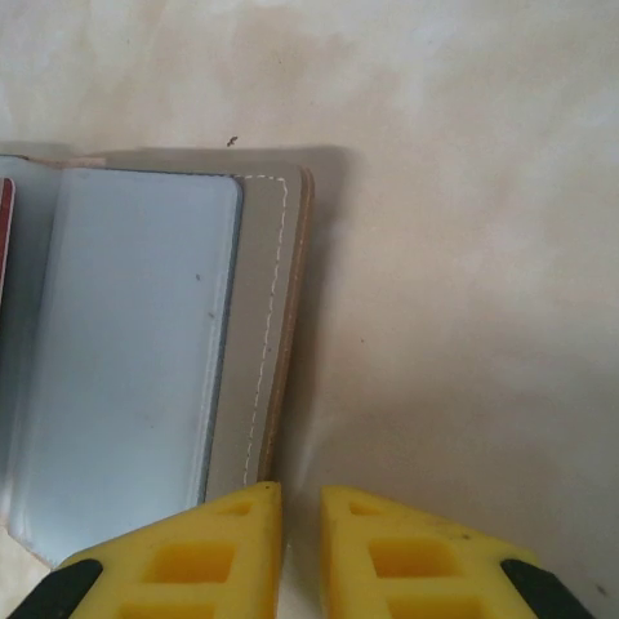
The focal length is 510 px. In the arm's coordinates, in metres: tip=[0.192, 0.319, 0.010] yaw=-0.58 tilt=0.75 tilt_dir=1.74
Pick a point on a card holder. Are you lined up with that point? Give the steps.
Card holder: at (267, 321)
Spot straight below the gripper: (308, 503)
Offset right in the picture ≈ -0.002 m
Offset up in the picture ≈ 0.034 m
Picture right, in the arm's axes = (cos(yaw), sin(yaw)) = (cos(-0.58), sin(-0.58)) = (0.836, -0.548)
Picture up, in the arm's axes = (-sin(yaw), cos(yaw)) = (0.548, 0.836)
Move = offset right × picture right + offset up × picture up = -0.002 × (0.836, -0.548) + 0.034 × (0.548, 0.836) = (0.017, 0.030) m
Goal = tip + move = (0.192, 0.319) + (0.017, 0.030) = (0.209, 0.349) m
Distance to move = √(0.017² + 0.030²) = 0.034 m
Lined up (within 0.02 m)? 0.034 ≥ 0.02, so no
